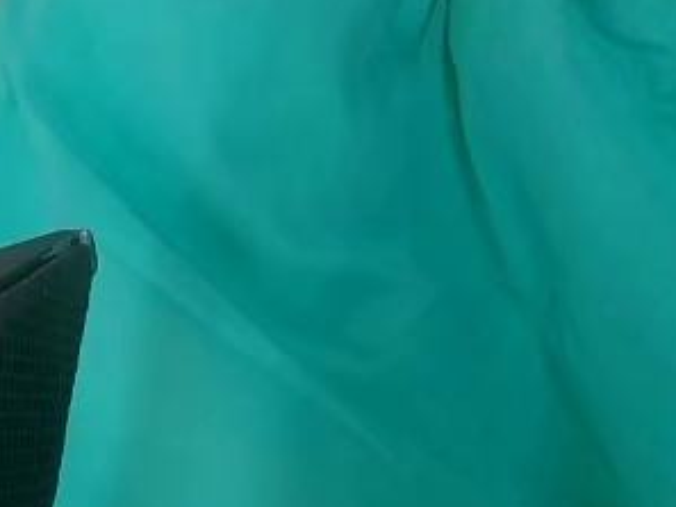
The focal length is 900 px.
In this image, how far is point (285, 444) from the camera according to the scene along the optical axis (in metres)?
0.165

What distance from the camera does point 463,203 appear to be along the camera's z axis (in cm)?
18.8

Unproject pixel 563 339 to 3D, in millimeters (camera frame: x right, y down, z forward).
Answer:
(42, 16, 169)

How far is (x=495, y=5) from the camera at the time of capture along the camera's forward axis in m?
0.201

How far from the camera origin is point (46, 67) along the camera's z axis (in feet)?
0.584

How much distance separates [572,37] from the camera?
196 mm

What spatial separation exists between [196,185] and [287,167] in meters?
0.019

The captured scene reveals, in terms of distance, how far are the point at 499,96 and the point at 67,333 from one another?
0.397 feet

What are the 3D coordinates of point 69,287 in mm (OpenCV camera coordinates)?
(-29, 4, 96)

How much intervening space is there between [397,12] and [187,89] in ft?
0.184

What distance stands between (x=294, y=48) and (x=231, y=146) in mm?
27

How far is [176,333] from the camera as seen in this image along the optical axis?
171 mm

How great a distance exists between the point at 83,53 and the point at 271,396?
3.08 inches

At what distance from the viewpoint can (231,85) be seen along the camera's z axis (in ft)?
0.586

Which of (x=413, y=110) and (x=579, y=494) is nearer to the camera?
(x=579, y=494)

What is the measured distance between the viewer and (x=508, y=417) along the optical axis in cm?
16.7

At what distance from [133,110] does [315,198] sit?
0.040 metres

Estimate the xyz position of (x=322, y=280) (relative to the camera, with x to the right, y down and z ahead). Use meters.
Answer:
(-0.003, 0.005, 0.175)

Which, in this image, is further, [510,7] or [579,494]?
[510,7]

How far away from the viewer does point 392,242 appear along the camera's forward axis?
18.2cm
